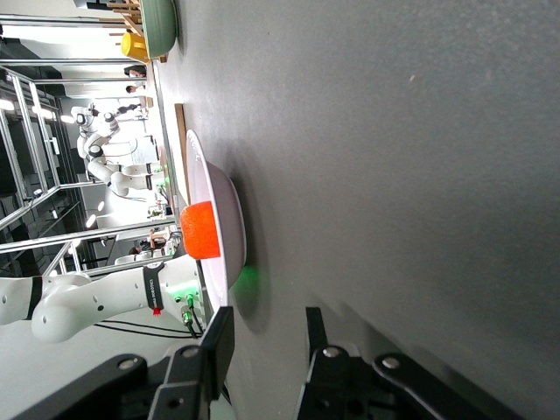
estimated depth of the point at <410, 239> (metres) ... 0.117
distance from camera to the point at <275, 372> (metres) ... 0.321
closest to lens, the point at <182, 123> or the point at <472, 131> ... point at <472, 131>
